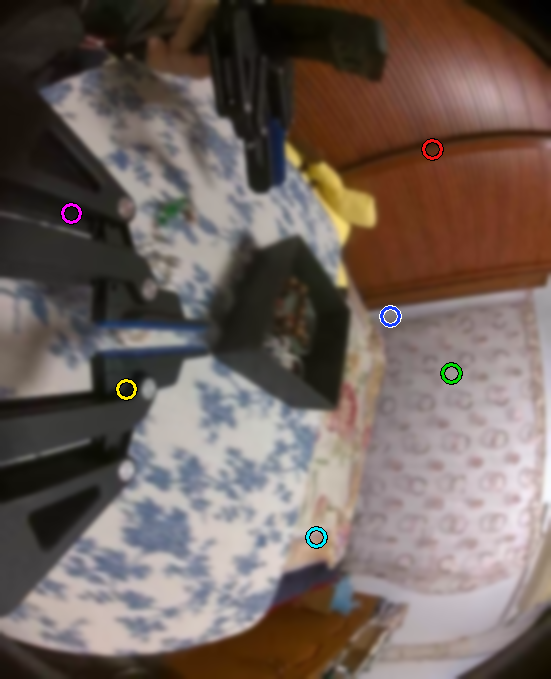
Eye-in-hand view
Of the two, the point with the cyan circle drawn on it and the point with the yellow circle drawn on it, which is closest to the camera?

point with the yellow circle drawn on it

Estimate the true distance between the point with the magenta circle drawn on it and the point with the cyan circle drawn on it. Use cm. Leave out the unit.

115.2

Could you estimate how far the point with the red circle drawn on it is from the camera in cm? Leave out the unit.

56.0

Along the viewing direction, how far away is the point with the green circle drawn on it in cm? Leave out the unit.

166.1

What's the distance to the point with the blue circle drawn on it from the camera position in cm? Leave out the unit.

219.1

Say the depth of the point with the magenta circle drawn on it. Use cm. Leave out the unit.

4.9

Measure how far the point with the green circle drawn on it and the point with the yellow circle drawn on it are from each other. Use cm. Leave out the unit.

220.9

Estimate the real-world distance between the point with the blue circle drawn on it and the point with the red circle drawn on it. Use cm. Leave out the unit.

178.4

